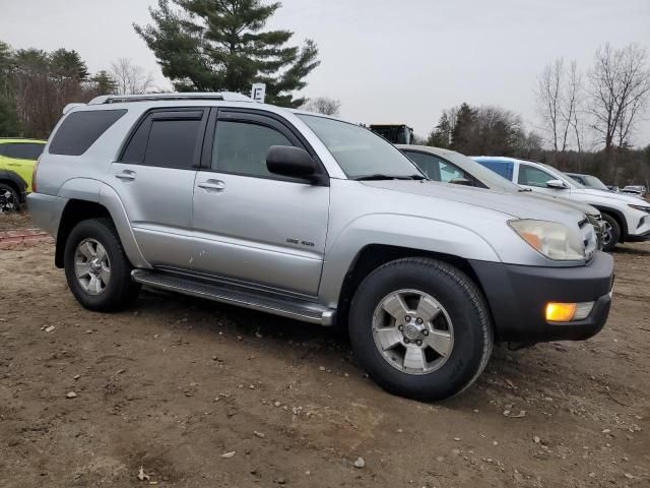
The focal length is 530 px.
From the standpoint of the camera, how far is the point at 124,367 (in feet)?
11.3

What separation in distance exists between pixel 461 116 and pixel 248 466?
7295 centimetres

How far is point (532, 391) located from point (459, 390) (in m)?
0.73

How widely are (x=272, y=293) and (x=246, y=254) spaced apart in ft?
1.04

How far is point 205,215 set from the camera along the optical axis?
3.77 meters

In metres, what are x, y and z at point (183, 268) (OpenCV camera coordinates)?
(-1.07, 0.19, 4.00)

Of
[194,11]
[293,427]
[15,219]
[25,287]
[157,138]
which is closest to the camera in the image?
[293,427]

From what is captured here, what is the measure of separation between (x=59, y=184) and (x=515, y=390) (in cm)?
396

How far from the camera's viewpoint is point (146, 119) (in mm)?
4328

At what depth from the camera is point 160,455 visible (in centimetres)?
245

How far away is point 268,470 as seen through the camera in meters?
2.38

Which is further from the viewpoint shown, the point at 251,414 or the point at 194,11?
the point at 194,11

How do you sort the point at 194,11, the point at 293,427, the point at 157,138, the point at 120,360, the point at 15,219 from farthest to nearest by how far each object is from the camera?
the point at 194,11
the point at 15,219
the point at 157,138
the point at 120,360
the point at 293,427

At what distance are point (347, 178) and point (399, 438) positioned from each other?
1.58 m

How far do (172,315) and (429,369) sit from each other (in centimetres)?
245

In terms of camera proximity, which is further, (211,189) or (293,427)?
(211,189)

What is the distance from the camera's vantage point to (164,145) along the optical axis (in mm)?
4137

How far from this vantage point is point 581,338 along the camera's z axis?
9.59 feet

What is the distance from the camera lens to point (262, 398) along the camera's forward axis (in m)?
3.06

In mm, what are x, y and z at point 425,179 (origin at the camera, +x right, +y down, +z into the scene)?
(776, -500, 4113)

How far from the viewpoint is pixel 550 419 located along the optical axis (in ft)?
9.91

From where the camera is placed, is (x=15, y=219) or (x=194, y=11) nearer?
(x=15, y=219)

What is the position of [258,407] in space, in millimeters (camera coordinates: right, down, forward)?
(-370, 907, 2951)
